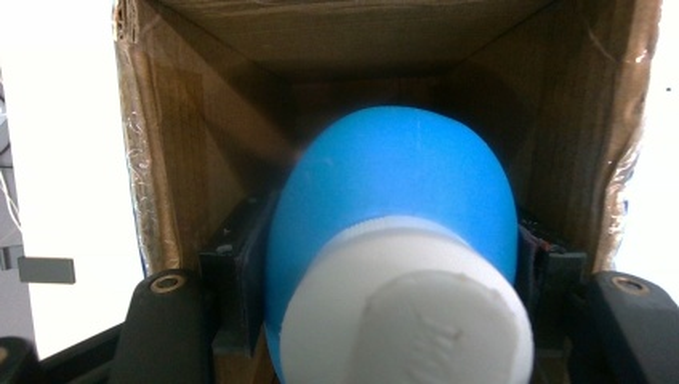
1. From where this photo was taken, how far away is the blue bottle at (393, 208)? Round it.
0.07 m.
2. Depth check: which is nearer the camera, the point at (95, 157) or the box at (199, 144)?
The box at (199, 144).
3. How far is the blue bottle at (393, 208) from the box at (199, 144)? Round it.
0.06 m.
